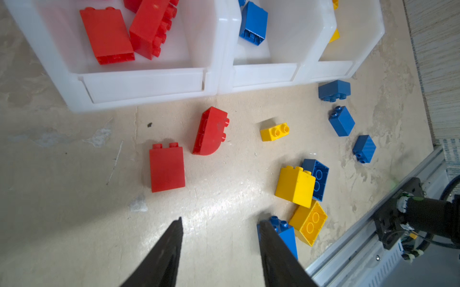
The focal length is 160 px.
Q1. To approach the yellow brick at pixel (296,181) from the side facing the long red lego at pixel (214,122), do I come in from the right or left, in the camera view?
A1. Left

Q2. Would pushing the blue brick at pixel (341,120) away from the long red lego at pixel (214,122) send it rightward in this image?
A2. Yes

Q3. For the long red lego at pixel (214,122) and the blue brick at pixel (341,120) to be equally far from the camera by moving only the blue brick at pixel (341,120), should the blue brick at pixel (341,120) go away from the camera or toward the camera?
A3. Toward the camera

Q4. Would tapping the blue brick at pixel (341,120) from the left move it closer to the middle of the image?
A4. No

